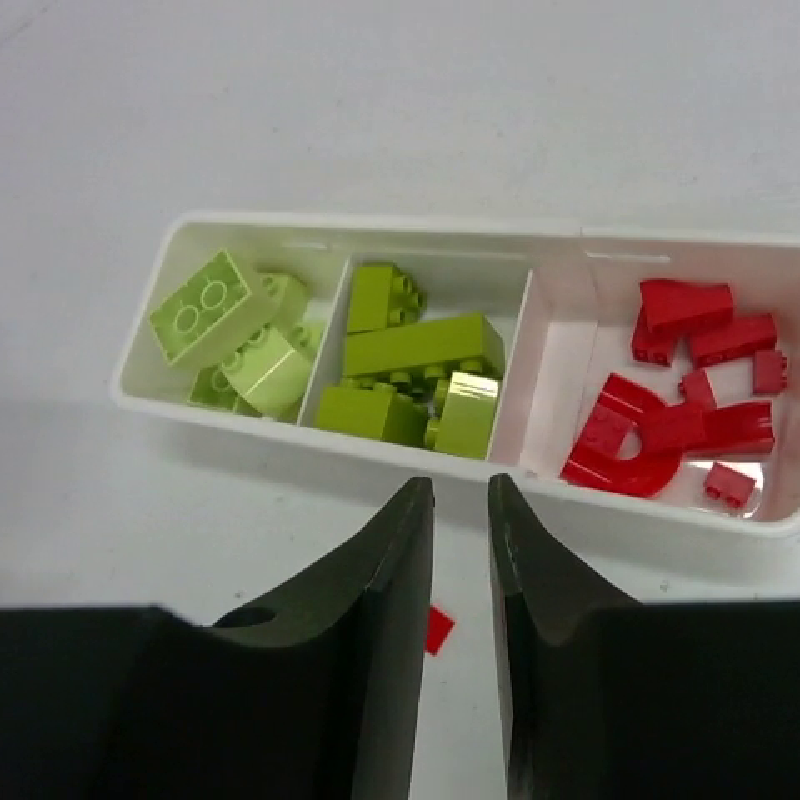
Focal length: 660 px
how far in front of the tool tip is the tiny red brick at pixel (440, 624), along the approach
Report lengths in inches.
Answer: 1.0 in ahead.
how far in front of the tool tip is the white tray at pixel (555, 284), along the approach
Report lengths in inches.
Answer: 5.1 in ahead.
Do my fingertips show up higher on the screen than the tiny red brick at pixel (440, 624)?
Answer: Yes.
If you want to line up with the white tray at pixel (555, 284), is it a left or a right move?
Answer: Right, that's it.
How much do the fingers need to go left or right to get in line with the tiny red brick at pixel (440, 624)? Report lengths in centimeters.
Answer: About 1.2 cm to the left, I think.
